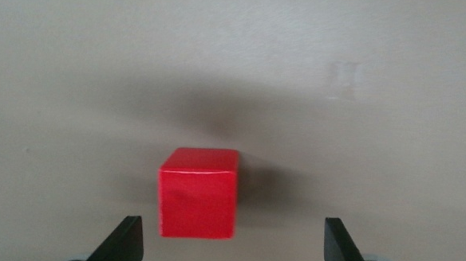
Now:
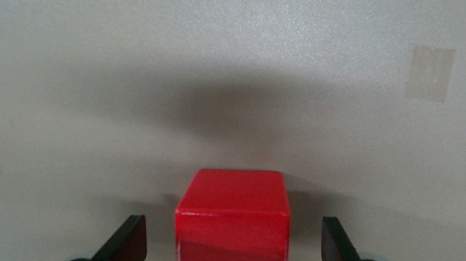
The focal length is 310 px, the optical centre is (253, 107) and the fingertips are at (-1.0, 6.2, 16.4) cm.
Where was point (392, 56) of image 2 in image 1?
[315, 67]
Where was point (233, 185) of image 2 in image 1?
[201, 157]
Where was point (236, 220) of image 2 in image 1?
[200, 176]
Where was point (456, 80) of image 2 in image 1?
[362, 85]
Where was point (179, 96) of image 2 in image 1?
[164, 95]
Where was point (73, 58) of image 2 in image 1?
[84, 65]
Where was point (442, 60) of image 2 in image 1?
[351, 70]
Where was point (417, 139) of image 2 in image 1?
[336, 127]
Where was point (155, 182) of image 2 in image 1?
[145, 157]
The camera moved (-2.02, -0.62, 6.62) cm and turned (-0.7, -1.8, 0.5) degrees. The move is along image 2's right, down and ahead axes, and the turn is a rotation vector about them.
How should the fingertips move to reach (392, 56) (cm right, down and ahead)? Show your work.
In image 1: (315, 67)
Lens distortion: small
Corrected for the turn = (315, 67) rotated by (0.7, 1.8, -0.5) degrees = (325, 62)
Shift in x = 325 − 392 = -67 px
Pixels from centre = 325 − 253 = 72 px
Depth = (focal length × move right − pixels from centre × move ahead) ÷ shift = (310 × (-2.02) − 72 × 6.62) ÷ (-67) = (-626.2 − 476.64) ÷ (-67) = -1102.84 ÷ (-67) = 16.5 cm
Right of the camera = (x − centre x) × depth ÷ focal length = (392 − 253) × 16.5 ÷ 310 = 7.4 cm
Down from the camera = (y − centre y) × depth ÷ focal length = (56 − 107) × 16.5 ÷ 310 = -2.7 cm
Offset = (right, down, depth) − fingertips = (7.4, -2.7, 16.5) − (-1.0, 6.2, 16.4) = (8.4, -8.9, 0.1) cm
Is that point where the fingertips would close? no
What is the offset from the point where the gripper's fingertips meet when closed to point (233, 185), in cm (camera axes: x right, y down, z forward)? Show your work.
In image 1: (201, 157)
Lens distortion: small
Corrected for the turn = (201, 157) rotated by (0.7, 1.8, -0.5) degrees = (211, 153)
Shift in y = 153 − 185 = -32 px
Pixels from centre = 153 − 107 = 46 px
Depth = (focal length × move down − pixels from centre × move ahead) ÷ shift = (310 × (-0.62) − 46 × 6.62) ÷ (-32) = (-192.2 − 304.52) ÷ (-32) = -496.72 ÷ (-32) = 15.5 cm
Right of the camera = (x − centre x) × depth ÷ focal length = (233 − 253) × 15.5 ÷ 310 = -1.0 cm
Down from the camera = (y − centre y) × depth ÷ focal length = (185 − 107) × 15.5 ÷ 310 = 3.9 cm
Offset = (right, down, depth) − fingertips = (-1.0, 3.9, 15.5) − (-1.0, 6.2, 16.4) = (0.0, -2.3, -0.9) cm
Is that point where the fingertips would close? no
